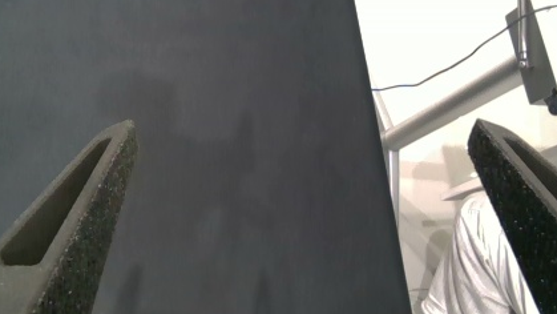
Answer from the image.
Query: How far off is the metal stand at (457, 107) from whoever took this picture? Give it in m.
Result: About 0.904 metres
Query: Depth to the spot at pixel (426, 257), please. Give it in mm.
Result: About 1249 millimetres
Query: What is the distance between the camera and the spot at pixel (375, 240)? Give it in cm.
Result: About 40.8 centimetres
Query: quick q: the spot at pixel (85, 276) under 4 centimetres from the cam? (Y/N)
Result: N
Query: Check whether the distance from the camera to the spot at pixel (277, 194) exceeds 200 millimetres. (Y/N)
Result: Y
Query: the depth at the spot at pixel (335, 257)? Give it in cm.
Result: About 39.1 centimetres
